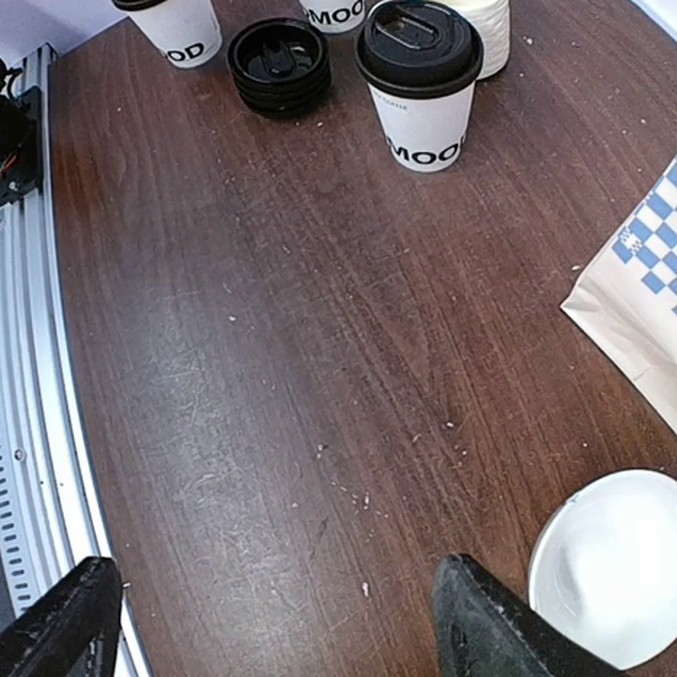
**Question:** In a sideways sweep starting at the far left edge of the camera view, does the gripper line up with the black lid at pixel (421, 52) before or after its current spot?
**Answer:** After

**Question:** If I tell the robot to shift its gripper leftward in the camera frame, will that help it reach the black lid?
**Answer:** No

